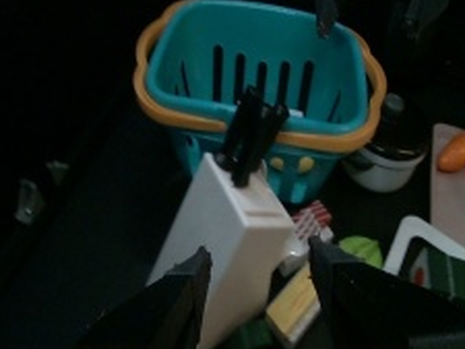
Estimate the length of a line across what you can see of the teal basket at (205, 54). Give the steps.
Physical size ≈ 25.7 cm
Edge pixels: (136, 61), (373, 129)
Size in the image = √((373 - 136)² + (129 - 61)²) = 247 px
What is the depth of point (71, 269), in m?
0.356
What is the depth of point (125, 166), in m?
0.434
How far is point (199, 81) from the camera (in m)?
0.462
